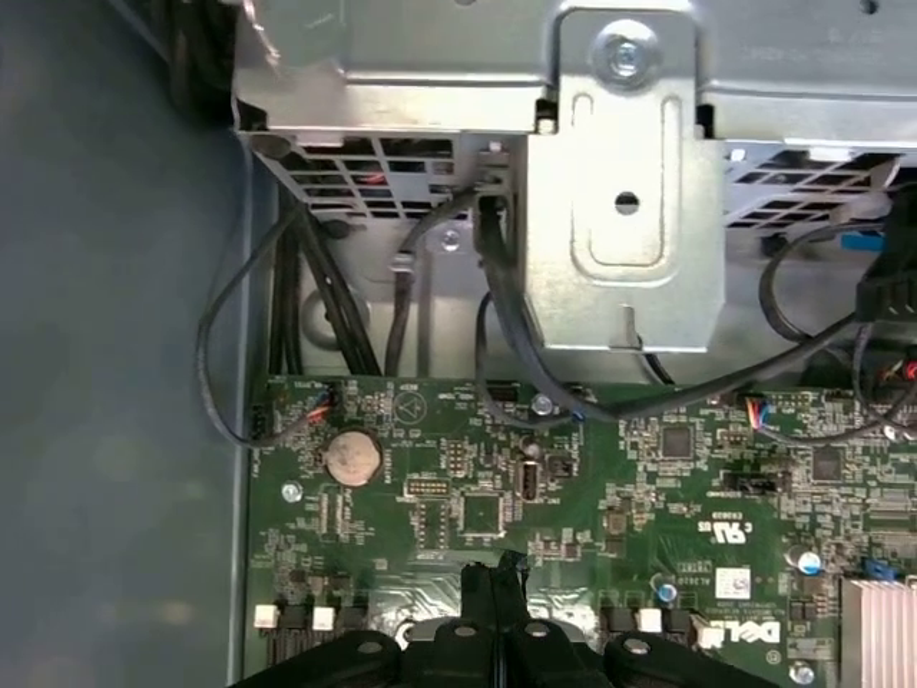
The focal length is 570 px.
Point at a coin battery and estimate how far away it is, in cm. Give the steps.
Position in the image: (354, 456)
Edge pixels: (332, 477), (375, 435)
Apparent size = sqrt((375 - 332)^2 + (477 - 435)^2) = 60 px
Real size: about 2.2 cm
Depth = focal length * real size / apparent size = 570 * 2.2 / 60 = 20.9 cm
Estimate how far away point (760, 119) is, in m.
0.141
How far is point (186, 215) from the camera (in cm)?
16.9
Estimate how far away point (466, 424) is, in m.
0.218
